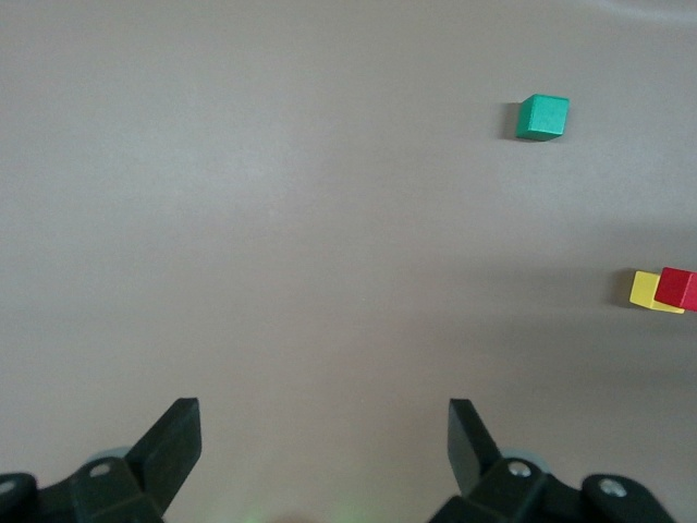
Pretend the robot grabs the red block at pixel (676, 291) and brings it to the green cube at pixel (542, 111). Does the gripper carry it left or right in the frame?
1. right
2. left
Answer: 2.
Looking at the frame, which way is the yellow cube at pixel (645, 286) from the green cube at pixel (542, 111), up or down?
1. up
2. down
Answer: 2.
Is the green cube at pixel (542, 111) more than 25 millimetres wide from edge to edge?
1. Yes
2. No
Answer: 1.
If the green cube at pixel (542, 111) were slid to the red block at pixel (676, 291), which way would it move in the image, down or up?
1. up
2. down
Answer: 2.
